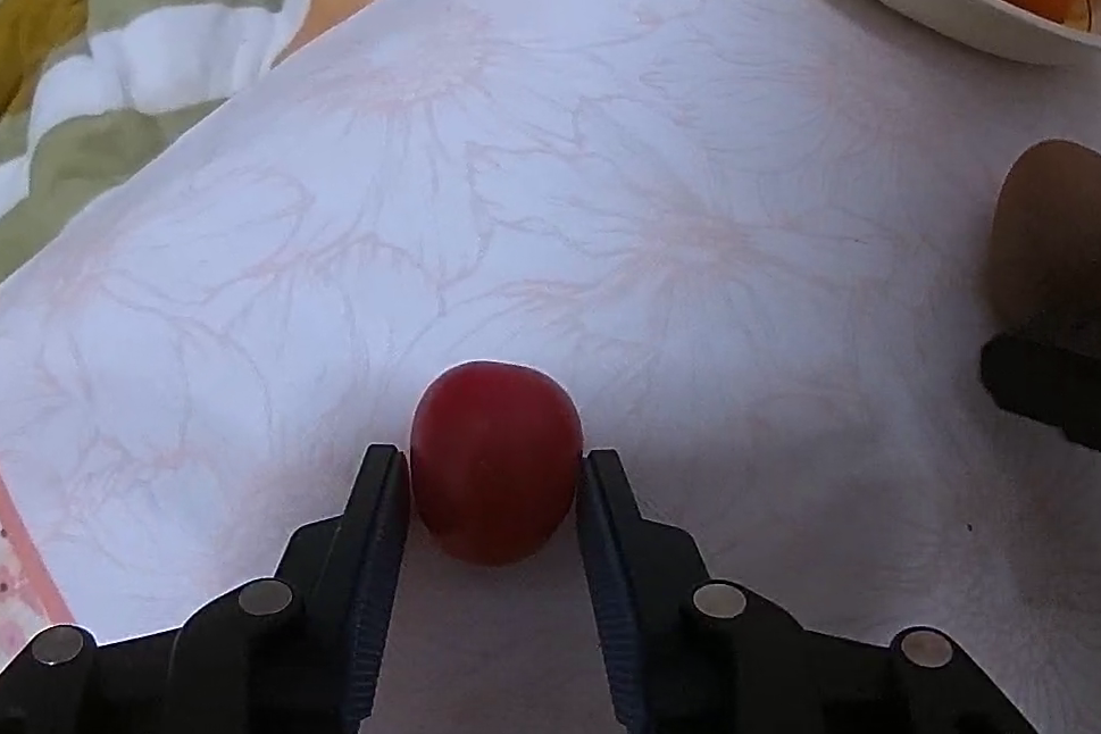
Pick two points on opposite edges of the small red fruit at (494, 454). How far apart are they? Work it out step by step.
True span ≈ 3.4 cm
Edges: (475, 564), (510, 364)
Apparent span = sqrt((510 - 475)^2 + (564 - 364)^2) = 203 px
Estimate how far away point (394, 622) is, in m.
0.118
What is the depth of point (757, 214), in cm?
15.5
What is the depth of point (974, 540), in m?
0.119
